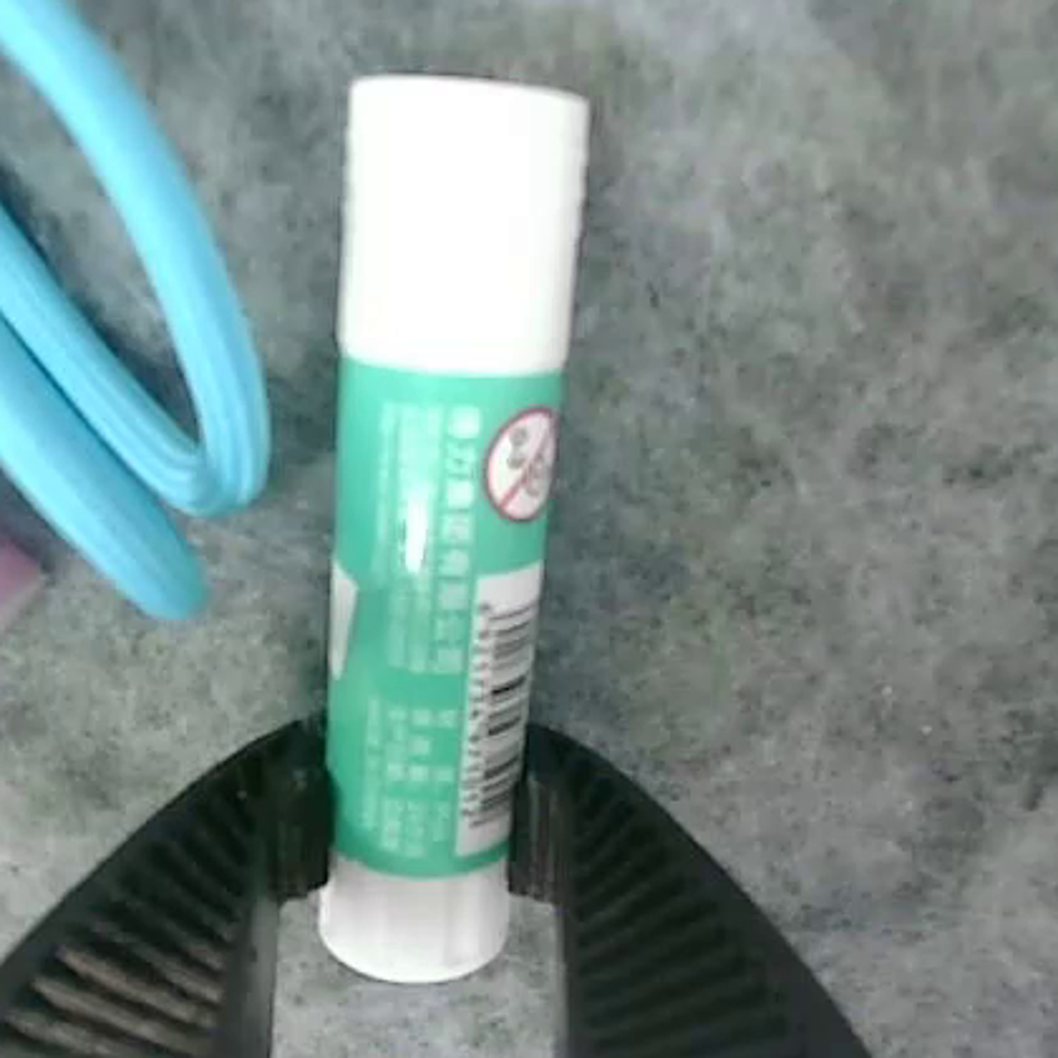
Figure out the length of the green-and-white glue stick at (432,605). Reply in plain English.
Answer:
Probably 86mm.
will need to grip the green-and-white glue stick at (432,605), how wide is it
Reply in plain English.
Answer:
Around 20mm, I'd say.
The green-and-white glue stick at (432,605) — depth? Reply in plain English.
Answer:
It's 105mm away.
